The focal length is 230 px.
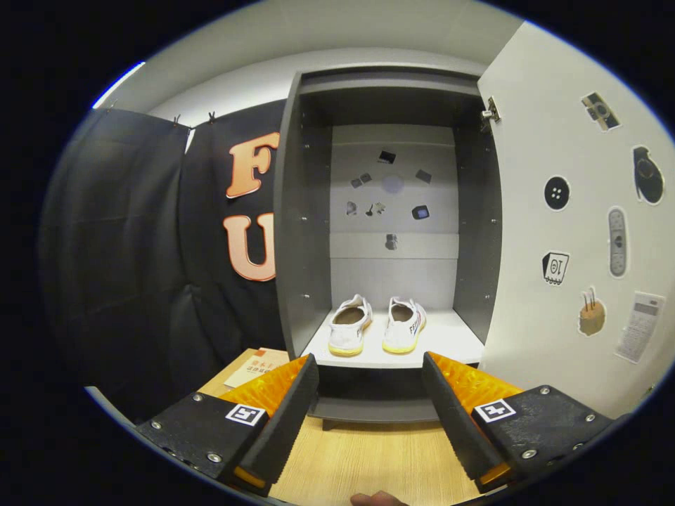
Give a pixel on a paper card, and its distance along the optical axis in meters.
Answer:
(256,366), 0.572 meters

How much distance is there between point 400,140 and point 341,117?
0.579ft

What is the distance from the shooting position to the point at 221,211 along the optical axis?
0.874 m

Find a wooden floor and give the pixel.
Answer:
(367, 457)

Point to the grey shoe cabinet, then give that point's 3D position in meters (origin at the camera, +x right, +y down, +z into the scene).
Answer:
(303, 232), at (-0.063, -0.044, 0.418)

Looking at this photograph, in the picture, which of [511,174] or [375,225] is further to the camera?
[375,225]

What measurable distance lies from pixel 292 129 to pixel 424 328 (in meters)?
0.516

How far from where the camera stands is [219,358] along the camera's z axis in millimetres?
916

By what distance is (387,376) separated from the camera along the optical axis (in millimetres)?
508

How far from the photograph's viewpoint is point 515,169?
217mm

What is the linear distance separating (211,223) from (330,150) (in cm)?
63.8

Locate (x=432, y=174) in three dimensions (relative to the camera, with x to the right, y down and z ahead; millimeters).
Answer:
(244, -243, 542)

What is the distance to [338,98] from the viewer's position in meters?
0.369

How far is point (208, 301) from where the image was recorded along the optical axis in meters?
0.906

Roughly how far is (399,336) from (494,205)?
12.25 inches

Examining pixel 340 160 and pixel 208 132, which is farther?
pixel 208 132

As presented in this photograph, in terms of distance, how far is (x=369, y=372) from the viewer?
53.2 centimetres

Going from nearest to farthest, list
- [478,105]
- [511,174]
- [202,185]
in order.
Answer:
[511,174] < [478,105] < [202,185]

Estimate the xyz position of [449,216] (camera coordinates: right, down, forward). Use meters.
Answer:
(0.287, -0.113, 0.541)

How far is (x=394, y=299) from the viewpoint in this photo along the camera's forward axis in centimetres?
53.9
